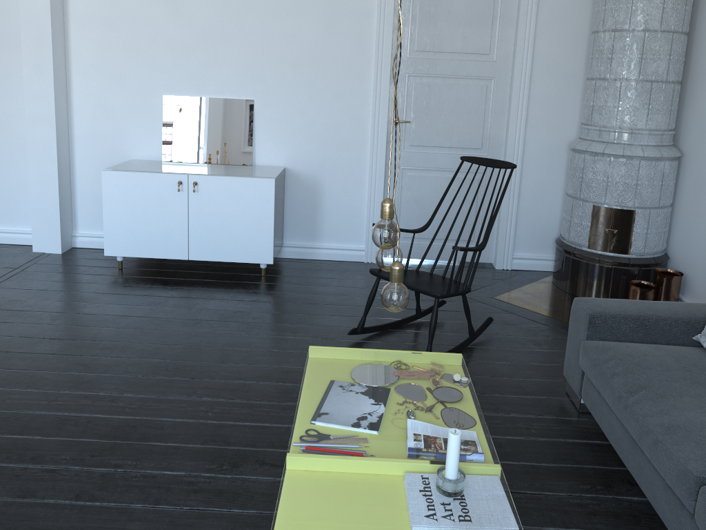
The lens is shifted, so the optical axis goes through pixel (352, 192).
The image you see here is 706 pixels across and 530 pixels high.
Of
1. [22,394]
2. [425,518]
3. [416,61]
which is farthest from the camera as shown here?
[425,518]

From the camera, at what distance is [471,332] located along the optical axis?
11.2 feet

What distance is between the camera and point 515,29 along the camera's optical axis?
4.55 metres

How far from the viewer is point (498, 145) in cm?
472

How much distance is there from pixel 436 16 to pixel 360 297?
215 centimetres

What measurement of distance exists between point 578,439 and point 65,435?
82.2 inches

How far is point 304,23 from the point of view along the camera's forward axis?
4.52 meters

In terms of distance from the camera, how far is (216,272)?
14.5 feet

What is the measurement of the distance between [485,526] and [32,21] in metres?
9.84

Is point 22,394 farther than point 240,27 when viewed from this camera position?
No

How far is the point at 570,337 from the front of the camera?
286cm

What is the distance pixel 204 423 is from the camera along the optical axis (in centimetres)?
253

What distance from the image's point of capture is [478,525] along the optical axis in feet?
32.7

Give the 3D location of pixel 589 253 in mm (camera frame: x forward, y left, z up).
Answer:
(4181, -1631, -420)

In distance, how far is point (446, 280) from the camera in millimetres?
3447

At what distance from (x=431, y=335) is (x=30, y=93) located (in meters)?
3.42

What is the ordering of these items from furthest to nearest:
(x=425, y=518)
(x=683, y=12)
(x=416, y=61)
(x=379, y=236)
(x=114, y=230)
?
1. (x=425, y=518)
2. (x=416, y=61)
3. (x=114, y=230)
4. (x=683, y=12)
5. (x=379, y=236)

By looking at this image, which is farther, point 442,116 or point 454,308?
point 442,116

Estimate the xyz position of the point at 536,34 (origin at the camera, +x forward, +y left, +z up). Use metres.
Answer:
(4.51, -1.36, 1.17)

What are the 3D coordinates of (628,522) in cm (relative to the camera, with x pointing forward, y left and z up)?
(207, -94, -113)

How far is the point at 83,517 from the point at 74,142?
3366 mm

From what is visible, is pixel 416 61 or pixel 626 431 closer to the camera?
pixel 626 431

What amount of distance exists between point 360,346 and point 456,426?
797 cm
